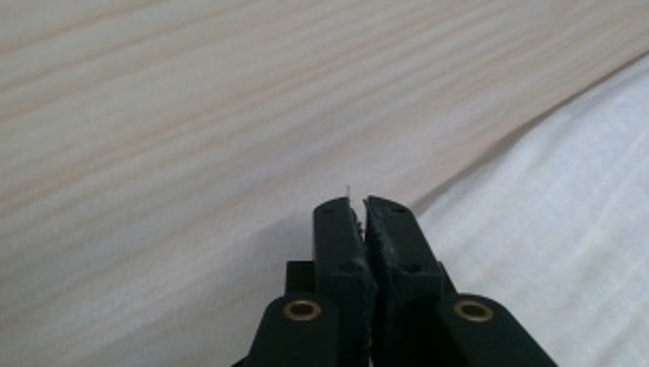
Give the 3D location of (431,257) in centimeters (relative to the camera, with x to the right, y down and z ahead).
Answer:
(1.9, 1.3, 8.0)

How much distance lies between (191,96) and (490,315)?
107 millimetres

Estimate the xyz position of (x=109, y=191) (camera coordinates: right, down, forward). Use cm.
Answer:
(-5.9, 0.2, 12.4)

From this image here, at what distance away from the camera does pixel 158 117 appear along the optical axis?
13.6 cm

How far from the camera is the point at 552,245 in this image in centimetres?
12.6

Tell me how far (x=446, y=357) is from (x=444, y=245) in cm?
6.0

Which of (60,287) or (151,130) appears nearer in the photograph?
(60,287)

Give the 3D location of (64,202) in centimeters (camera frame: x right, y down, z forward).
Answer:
(-7.0, 0.5, 12.2)

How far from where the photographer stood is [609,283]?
0.12 m

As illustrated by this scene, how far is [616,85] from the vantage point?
154 millimetres

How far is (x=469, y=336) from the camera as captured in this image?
0.213 feet

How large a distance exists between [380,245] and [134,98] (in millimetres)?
93

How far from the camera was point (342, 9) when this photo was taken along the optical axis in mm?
162

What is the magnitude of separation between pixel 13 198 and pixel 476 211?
0.413ft

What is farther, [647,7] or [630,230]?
[647,7]

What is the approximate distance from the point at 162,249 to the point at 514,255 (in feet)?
0.31

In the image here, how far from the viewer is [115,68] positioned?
143 millimetres

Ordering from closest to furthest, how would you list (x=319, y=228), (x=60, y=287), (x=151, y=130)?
(x=319, y=228) → (x=60, y=287) → (x=151, y=130)

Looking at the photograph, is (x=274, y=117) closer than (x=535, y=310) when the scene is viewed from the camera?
No

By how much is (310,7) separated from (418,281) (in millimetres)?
116

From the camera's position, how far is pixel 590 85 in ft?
0.50

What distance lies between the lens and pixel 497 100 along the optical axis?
5.80 inches

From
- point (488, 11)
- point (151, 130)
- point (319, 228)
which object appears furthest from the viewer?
point (488, 11)
